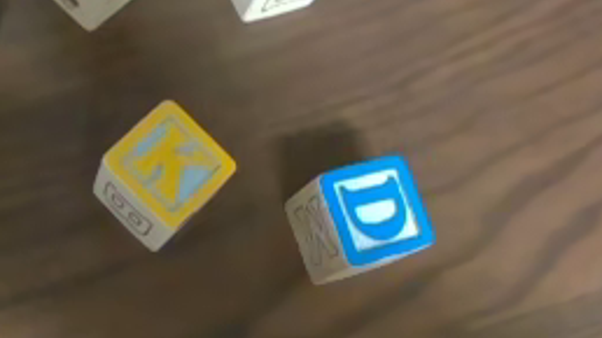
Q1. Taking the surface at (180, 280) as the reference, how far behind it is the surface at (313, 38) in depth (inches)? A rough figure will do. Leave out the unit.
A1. 2

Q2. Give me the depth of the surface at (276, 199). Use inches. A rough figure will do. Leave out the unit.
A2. 10

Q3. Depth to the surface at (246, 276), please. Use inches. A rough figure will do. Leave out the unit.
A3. 10

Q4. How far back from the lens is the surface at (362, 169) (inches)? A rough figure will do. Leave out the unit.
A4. 10

